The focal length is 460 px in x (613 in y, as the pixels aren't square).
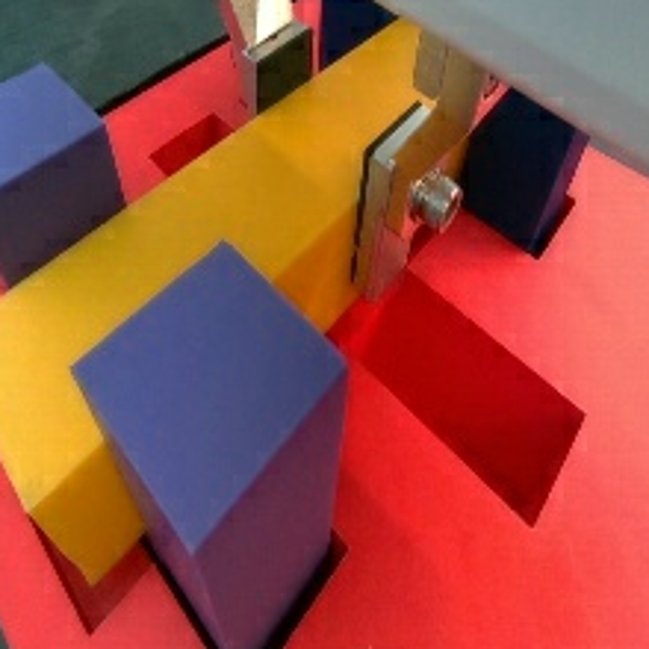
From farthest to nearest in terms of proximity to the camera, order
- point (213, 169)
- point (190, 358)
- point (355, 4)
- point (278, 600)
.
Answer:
1. point (355, 4)
2. point (213, 169)
3. point (278, 600)
4. point (190, 358)

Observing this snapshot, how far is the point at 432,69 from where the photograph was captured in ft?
0.314

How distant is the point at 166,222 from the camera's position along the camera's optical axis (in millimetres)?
106

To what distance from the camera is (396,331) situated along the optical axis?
17.3cm

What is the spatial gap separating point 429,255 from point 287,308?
0.330 ft

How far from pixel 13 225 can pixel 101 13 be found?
0.241 metres

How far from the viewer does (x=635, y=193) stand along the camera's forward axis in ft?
0.600

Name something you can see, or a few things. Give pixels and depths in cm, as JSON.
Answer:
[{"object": "purple-blue posts", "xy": [207, 420], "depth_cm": 6.2}, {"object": "red board", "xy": [517, 553], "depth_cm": 11.4}]

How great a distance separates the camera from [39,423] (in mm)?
78

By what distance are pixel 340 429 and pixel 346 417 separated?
54mm

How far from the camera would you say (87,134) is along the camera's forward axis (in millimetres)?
95

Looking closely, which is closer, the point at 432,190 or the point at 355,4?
the point at 432,190

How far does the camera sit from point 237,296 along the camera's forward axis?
0.072 m

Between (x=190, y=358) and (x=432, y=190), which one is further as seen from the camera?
(x=432, y=190)

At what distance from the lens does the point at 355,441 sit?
125 mm

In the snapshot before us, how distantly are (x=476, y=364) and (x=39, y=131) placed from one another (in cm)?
13.2

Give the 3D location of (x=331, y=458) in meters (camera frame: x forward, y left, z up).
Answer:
(0.079, -0.001, -0.017)

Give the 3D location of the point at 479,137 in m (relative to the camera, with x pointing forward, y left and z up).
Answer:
(0.157, -0.052, 0.047)
